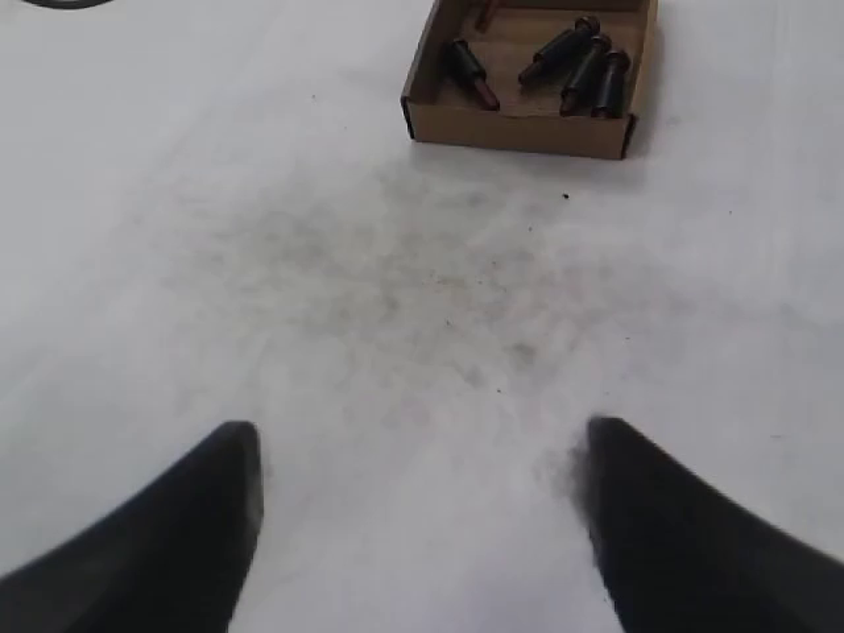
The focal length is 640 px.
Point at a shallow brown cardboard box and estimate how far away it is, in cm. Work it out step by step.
Location: (521, 132)
Edge pixels: (412, 60), (646, 81)
Span in the image = √((646 - 412)² + (81 - 60)²) = 235 px
Actual span ≈ 15.6 cm
Depth = focal length · actual span / span in the image = 640 · 15.6 / 235 = 42.5 cm
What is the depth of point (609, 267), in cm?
39.4
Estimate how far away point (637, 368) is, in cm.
35.8
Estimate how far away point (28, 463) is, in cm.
37.9
